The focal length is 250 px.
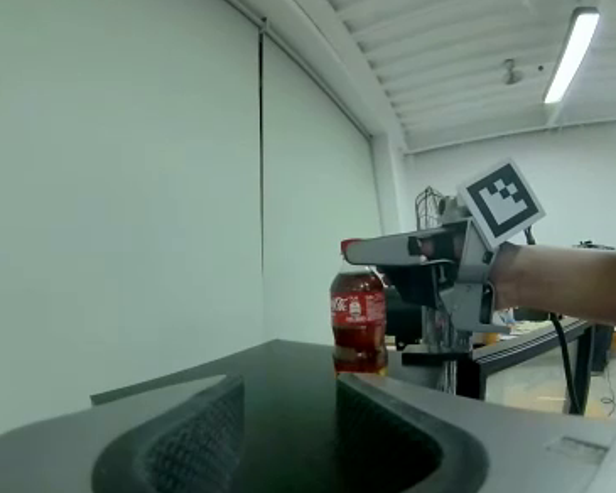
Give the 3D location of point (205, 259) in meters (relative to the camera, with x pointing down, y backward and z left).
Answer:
(0.041, -0.793, 0.336)

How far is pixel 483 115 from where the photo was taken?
8.464ft

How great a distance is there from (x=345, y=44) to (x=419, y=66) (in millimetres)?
818

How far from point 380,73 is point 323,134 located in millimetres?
1031

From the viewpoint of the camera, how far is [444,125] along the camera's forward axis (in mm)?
2864

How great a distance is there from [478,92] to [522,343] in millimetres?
2913

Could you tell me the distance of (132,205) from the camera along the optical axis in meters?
0.594

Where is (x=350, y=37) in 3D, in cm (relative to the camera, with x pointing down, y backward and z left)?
(-150.5, -153.7, -31.9)

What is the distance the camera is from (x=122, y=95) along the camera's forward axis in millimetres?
560

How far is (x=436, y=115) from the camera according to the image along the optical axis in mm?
2647

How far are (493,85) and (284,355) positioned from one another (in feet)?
10.199

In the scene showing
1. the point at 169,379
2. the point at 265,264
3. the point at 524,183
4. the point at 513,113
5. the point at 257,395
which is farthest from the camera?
the point at 513,113

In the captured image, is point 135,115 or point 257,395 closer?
point 257,395

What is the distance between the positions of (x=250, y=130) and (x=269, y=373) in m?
0.988

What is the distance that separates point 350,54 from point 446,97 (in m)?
1.331

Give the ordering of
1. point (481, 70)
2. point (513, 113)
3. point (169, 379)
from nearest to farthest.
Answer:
1. point (169, 379)
2. point (481, 70)
3. point (513, 113)

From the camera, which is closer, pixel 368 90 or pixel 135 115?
pixel 135 115

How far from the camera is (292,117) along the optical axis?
52.40 inches

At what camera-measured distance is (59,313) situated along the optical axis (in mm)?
415

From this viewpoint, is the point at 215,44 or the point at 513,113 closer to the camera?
the point at 215,44

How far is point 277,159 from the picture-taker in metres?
1.179

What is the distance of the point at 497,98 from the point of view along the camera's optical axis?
2229 mm

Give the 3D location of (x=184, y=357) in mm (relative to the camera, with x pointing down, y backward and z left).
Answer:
(337, -687, 372)
